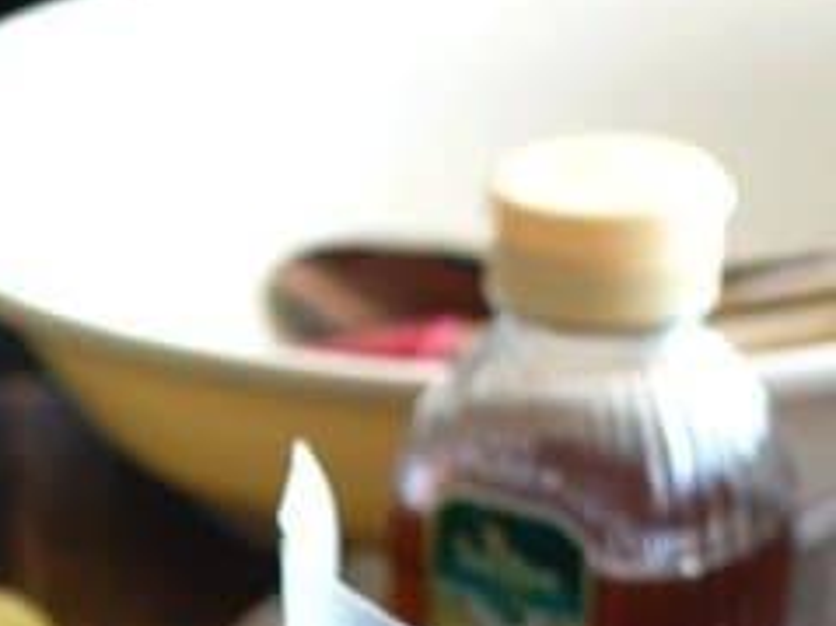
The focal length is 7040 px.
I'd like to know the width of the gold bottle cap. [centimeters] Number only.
3.6
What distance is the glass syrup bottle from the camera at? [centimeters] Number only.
112.7
